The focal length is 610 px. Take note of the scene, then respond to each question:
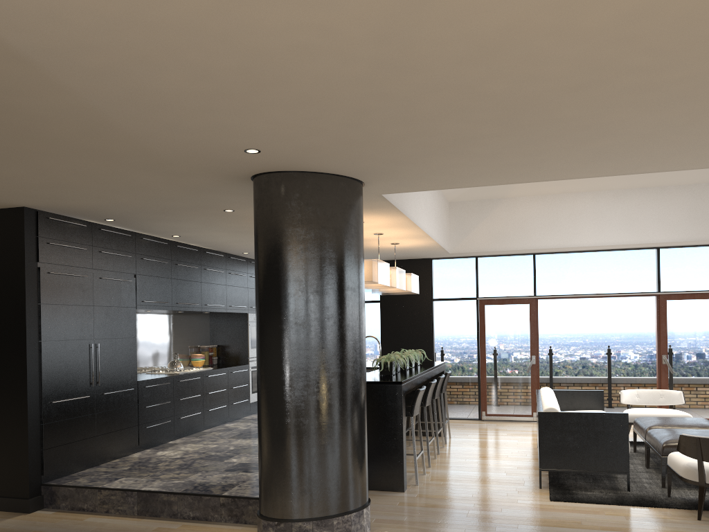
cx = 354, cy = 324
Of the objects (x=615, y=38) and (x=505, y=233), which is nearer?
(x=615, y=38)

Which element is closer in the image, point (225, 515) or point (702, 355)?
point (225, 515)

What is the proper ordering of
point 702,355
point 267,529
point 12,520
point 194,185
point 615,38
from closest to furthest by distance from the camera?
point 615,38 → point 267,529 → point 194,185 → point 12,520 → point 702,355

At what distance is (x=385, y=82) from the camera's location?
2.83m

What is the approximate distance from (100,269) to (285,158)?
128 inches

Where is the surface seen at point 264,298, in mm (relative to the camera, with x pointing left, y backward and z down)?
(659, -4459, -192)

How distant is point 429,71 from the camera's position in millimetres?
2722

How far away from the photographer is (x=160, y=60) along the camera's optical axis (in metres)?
2.56

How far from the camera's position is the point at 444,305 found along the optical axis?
34.0 ft

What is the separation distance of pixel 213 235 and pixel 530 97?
507 centimetres

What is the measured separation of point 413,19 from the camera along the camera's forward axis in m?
2.26

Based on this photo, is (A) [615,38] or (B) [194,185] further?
(B) [194,185]

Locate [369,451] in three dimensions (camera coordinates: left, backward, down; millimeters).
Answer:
(-146, -5976, 1238)

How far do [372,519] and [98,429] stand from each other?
3.09 m

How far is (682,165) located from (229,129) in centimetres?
327

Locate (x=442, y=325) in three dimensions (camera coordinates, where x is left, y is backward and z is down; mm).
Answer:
(-1489, -10394, 22)

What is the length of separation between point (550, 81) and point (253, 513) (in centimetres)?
385

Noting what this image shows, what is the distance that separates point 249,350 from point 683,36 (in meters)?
8.03

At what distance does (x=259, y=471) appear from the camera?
14.8 ft

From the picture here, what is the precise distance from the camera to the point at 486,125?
347cm

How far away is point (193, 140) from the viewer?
3.66m

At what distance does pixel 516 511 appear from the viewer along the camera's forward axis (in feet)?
17.1

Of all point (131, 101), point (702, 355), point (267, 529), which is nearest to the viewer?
point (131, 101)
